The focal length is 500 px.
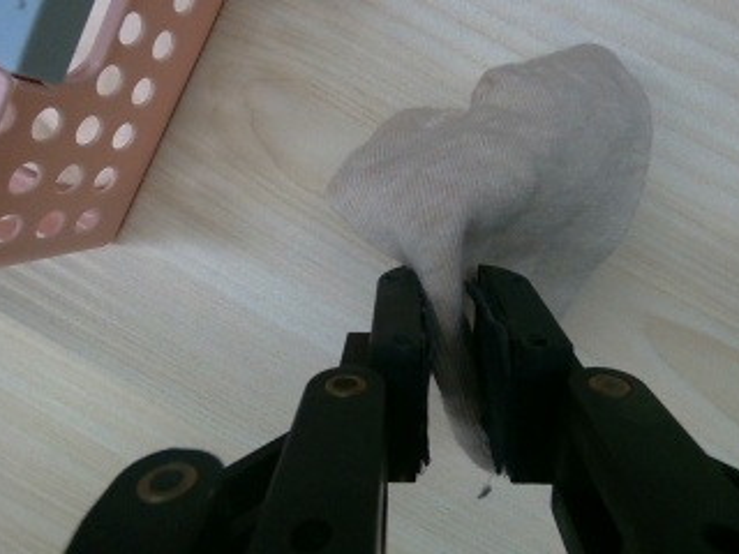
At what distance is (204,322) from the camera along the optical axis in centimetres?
19.4

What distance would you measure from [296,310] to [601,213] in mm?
110

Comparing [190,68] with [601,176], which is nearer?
[601,176]

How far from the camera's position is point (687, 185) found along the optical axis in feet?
0.517

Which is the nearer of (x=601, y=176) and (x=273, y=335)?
(x=601, y=176)

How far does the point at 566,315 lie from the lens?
168 mm

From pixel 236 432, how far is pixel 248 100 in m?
0.124

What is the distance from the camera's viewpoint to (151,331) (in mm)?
199

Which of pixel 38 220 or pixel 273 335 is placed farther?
pixel 273 335

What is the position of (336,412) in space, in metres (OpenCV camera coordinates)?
(-0.004, 0.018, 0.066)

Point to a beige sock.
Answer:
[516, 162]

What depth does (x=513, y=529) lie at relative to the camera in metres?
0.185

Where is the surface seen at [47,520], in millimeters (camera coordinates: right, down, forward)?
(-137, 104, 223)

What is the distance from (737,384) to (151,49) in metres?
0.216

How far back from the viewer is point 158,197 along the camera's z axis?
189 millimetres

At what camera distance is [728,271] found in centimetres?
15.9

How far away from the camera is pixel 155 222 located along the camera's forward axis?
0.191m

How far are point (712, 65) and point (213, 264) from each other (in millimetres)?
182
